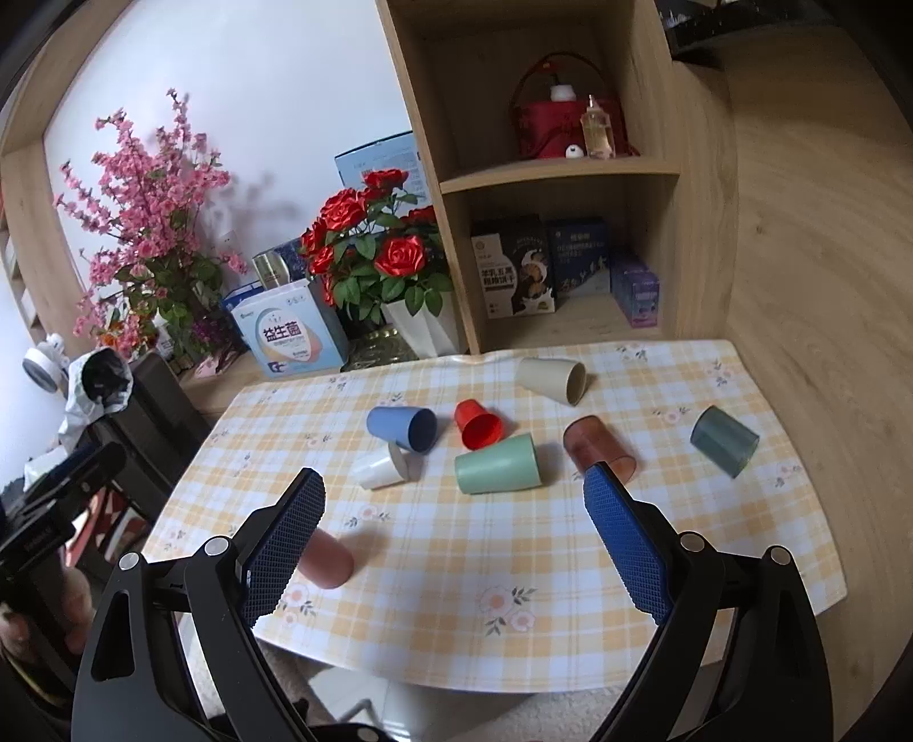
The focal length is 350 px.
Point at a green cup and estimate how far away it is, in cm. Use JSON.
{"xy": [502, 467], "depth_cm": 42.0}
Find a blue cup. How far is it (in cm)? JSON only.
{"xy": [410, 428], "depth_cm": 53.0}
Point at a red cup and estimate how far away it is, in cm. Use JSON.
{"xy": [480, 426], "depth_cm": 51.9}
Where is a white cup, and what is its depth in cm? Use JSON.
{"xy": [382, 467], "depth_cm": 47.1}
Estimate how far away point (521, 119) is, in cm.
58.4
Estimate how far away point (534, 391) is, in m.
0.58
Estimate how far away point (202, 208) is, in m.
0.89
